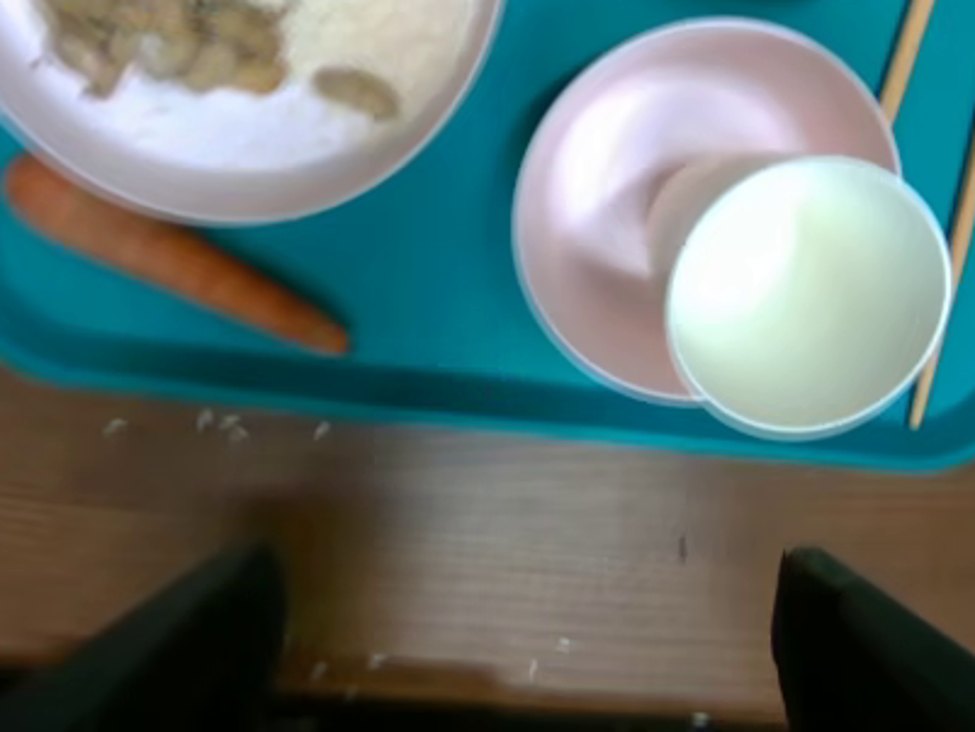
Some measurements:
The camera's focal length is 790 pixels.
[request] Would lining up on the orange carrot mean heading right?
[reply] no
[request] How far is it, along the gripper's heading, from the fingertips to the orange carrot?
[reply] Moving straight along its axis, the tool tip reaches the level of the orange carrot after 6.8 in.
